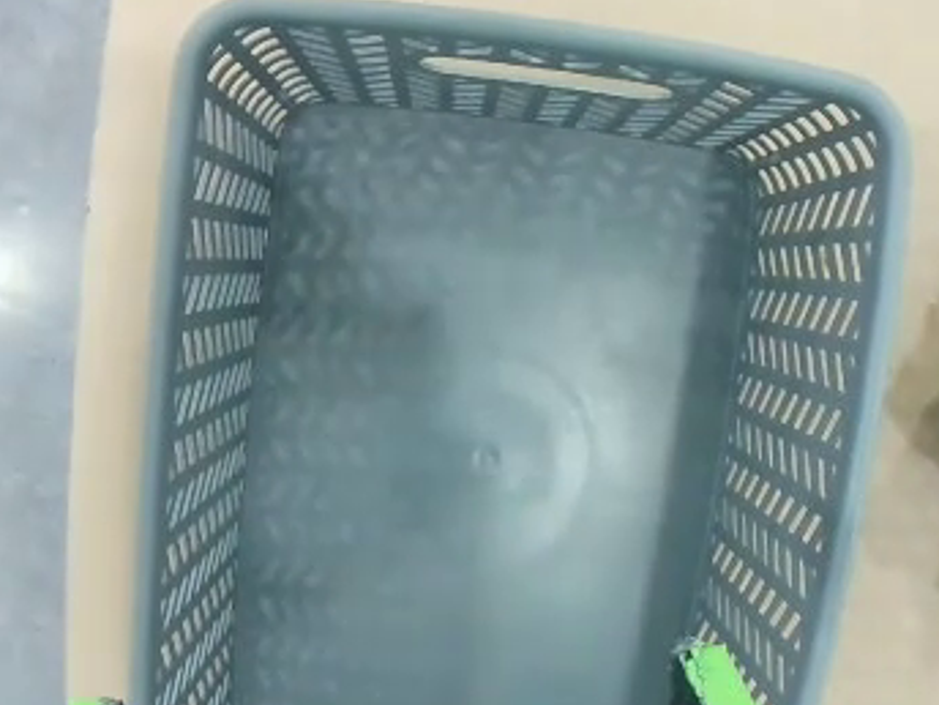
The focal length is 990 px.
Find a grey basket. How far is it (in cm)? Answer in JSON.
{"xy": [522, 296], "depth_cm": 40.1}
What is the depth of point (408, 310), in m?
0.403
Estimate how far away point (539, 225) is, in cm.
39.6
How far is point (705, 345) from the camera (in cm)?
40.2
